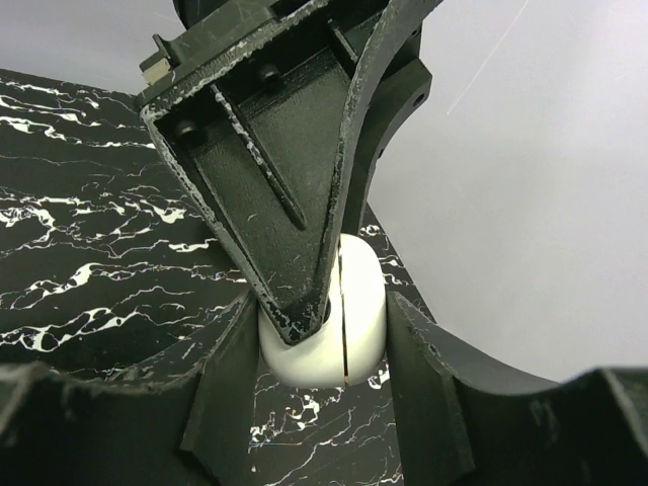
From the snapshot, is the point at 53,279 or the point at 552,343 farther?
the point at 552,343

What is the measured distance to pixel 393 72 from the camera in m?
0.171

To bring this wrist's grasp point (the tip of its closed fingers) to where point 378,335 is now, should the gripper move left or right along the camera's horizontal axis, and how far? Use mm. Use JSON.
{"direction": "right", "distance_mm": 18}

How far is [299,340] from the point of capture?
121 mm

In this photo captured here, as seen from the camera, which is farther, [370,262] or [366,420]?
[366,420]

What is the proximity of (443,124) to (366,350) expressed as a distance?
62.5cm

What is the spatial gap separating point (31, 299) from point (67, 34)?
0.391 m

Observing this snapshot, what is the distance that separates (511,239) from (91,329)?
0.564 m

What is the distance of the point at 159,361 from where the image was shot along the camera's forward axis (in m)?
0.083

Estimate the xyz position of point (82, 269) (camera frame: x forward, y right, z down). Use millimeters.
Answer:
(417, -260, 24)

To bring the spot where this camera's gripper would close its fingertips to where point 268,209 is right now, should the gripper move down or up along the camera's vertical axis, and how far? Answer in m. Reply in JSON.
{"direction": "up", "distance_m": 0.031}

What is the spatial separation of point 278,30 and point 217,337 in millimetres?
85

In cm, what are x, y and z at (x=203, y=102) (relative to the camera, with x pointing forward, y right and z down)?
(11.8, -3.7, -4.3)

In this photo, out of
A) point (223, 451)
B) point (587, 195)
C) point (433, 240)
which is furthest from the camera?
point (433, 240)

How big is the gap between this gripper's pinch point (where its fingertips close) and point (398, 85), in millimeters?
98

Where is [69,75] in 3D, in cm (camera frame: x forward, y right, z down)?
(56.5, -37.3, -24.8)

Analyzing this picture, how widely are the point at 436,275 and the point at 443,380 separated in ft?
2.171

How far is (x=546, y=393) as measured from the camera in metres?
0.042

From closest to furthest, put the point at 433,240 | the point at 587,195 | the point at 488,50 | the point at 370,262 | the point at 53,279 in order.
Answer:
the point at 370,262 < the point at 53,279 < the point at 587,195 < the point at 488,50 < the point at 433,240

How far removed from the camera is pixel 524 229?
0.586m

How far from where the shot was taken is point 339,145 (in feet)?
0.388

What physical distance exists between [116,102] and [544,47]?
2.044ft

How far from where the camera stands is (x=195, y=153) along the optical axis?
0.418 ft

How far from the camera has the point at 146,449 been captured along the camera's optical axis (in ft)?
0.186

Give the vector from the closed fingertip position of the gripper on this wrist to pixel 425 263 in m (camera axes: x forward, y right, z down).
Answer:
(0.573, 0.180, 0.010)

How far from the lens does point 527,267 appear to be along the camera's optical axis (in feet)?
1.930

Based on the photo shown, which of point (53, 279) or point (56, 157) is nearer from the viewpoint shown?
point (53, 279)
